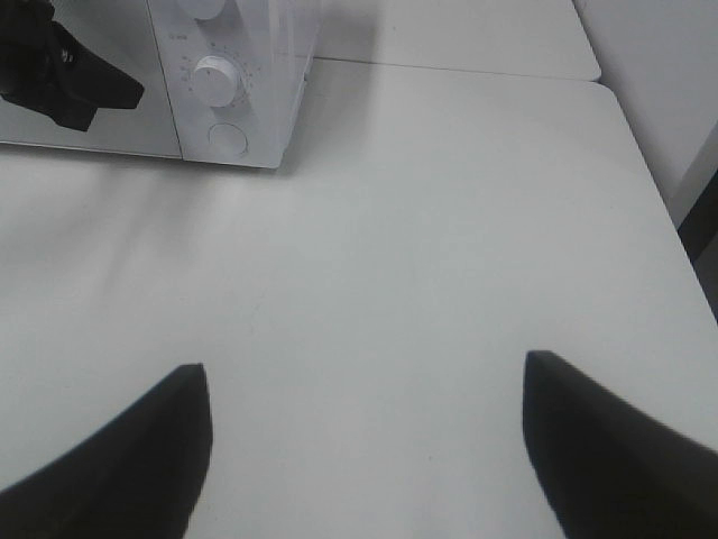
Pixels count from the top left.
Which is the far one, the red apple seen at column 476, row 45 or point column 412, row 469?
This photo doesn't show any red apple.
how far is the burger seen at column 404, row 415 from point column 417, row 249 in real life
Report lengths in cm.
I can't find the burger in this picture.
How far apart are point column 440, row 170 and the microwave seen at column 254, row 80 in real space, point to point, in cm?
Looks like 20.9 cm.
